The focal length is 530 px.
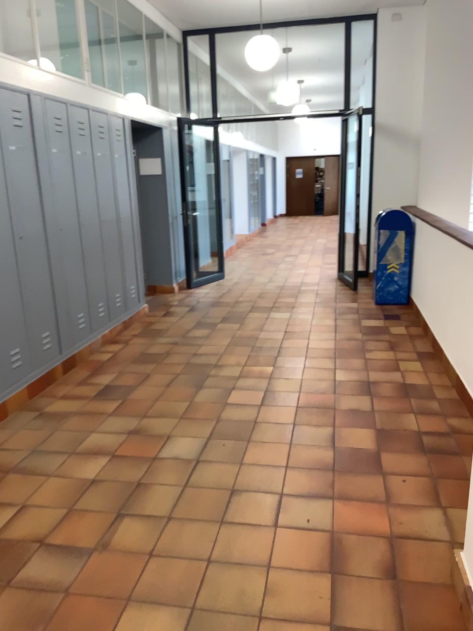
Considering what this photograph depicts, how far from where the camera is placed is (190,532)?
2.32 m

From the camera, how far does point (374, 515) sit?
7.86ft

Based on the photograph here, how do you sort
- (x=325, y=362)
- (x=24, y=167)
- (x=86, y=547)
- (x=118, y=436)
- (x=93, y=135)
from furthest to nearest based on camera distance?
(x=93, y=135), (x=325, y=362), (x=24, y=167), (x=118, y=436), (x=86, y=547)

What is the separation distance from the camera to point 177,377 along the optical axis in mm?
4145

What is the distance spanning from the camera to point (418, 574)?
204 cm

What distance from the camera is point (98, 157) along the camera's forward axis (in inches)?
189

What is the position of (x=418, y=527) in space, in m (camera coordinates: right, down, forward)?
(0.80, 0.95, 2.31)

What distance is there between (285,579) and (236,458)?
94cm

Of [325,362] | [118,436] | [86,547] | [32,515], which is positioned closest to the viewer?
[86,547]

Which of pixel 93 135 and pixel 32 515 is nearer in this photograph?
pixel 32 515

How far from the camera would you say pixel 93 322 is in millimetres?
4891

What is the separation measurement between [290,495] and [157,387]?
1.67 metres

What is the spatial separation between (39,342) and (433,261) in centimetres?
340

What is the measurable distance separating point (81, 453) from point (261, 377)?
1.55 m

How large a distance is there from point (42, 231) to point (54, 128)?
2.74 ft

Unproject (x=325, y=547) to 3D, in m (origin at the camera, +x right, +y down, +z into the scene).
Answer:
(0.37, 0.99, 2.20)

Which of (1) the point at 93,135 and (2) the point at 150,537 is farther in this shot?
(1) the point at 93,135

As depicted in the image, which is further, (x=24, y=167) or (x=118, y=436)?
(x=24, y=167)

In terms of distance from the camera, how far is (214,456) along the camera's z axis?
9.71 feet

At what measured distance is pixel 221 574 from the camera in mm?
2068

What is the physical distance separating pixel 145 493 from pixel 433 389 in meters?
2.21

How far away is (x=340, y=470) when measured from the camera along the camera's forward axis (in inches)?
109

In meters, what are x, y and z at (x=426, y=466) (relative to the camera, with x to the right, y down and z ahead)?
(1.01, 0.83, 2.79)
